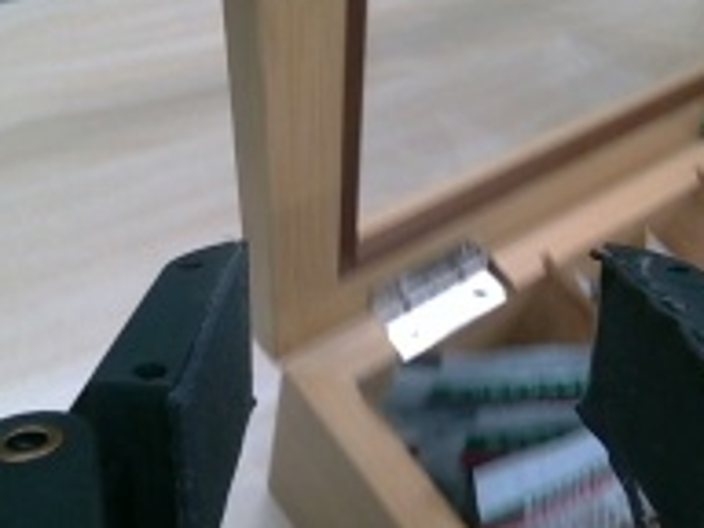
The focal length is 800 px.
The estimated depth of the hinge at [438, 298] from the camera is 206 mm.
The estimated depth of point [295, 302] from the camera is 189 mm.
The estimated depth of point [218, 93] from the camera is 356 mm.
The estimated depth of point [588, 166] from the camera is 232 mm.
